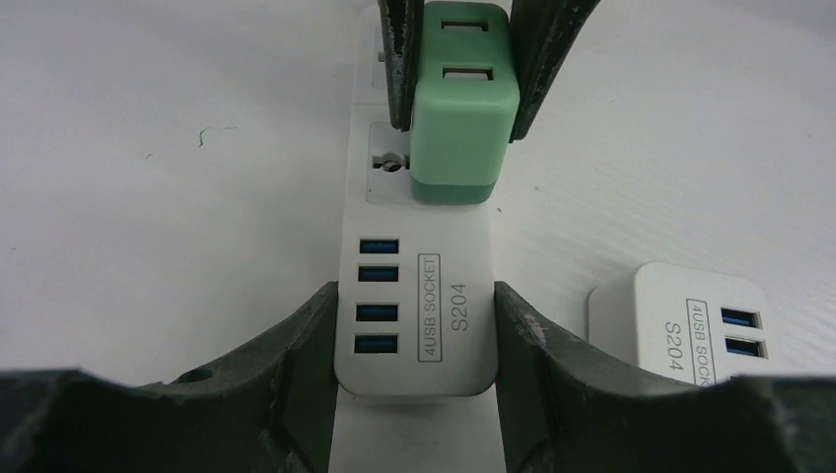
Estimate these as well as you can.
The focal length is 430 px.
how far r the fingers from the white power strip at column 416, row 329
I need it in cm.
2.5
